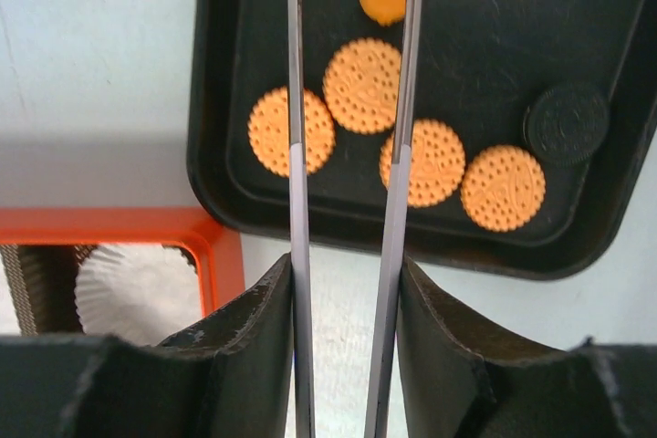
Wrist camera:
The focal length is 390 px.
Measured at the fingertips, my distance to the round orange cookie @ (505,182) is 0.12 metres.
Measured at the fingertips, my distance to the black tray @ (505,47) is 0.15 metres.
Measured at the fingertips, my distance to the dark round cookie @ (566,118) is 0.15 metres.
